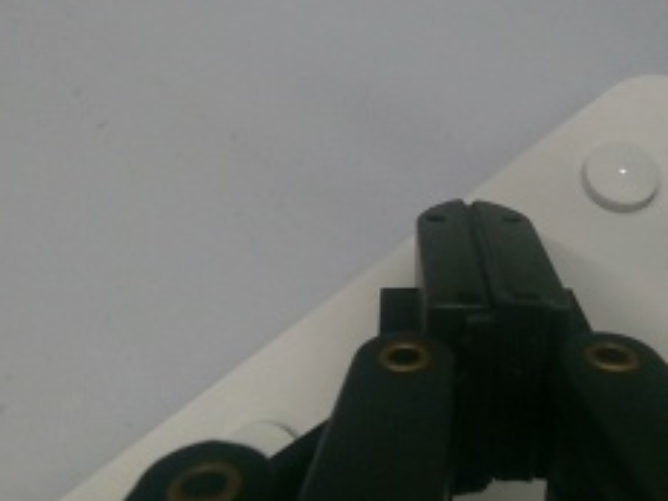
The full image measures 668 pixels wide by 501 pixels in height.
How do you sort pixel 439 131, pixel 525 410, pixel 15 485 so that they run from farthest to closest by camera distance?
pixel 439 131 > pixel 15 485 > pixel 525 410

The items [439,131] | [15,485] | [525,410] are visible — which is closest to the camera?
[525,410]

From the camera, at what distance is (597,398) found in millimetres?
63

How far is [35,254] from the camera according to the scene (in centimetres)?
15.8

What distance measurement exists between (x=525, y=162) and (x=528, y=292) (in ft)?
0.167

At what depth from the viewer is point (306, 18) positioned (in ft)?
0.591

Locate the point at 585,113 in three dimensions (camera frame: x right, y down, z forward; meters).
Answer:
(0.051, -0.028, 0.121)

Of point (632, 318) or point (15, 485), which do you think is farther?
point (15, 485)

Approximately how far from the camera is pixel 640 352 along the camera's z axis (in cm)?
6.9

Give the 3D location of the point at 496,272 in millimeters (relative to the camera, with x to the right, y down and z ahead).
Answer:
(21, 3, 79)

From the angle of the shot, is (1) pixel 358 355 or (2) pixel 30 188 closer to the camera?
(1) pixel 358 355

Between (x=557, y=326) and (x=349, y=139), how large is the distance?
9.9 centimetres

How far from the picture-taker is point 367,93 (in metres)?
0.167

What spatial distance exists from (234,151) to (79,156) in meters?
0.041

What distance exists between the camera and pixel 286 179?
15.8 cm

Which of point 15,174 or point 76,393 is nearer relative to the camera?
point 76,393

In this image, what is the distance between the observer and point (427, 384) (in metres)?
0.067

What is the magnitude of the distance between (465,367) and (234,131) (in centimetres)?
11.1

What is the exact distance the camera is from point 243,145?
164 mm

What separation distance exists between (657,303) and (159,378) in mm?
102

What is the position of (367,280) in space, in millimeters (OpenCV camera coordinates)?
(5, 5, 97)

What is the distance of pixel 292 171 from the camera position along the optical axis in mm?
159

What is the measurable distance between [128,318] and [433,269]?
3.54 inches
